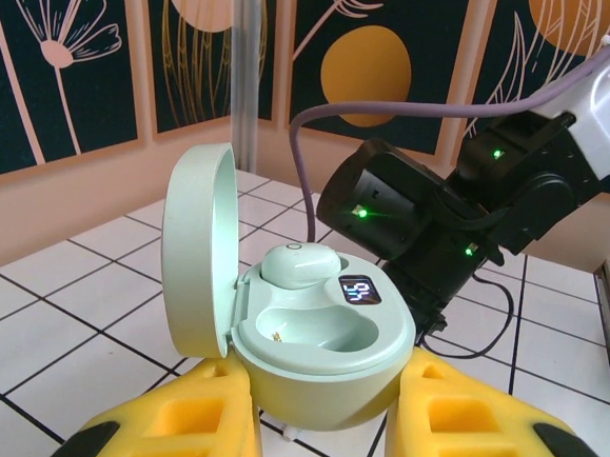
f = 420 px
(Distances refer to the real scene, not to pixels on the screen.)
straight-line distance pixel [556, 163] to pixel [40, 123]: 58.1 cm.
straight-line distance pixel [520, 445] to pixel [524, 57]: 72.6 cm.
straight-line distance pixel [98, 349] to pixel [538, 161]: 42.7 cm.
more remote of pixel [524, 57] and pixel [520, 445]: Pixel [524, 57].
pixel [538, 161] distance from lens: 24.9 cm.
